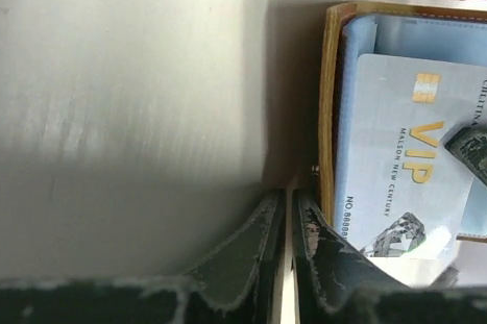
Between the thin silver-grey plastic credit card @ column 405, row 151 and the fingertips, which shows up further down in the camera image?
The fingertips.
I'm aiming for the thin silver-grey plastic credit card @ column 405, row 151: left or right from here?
right
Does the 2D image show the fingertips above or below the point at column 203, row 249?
Above.
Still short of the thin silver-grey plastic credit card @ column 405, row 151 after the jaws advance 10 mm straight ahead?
Yes.
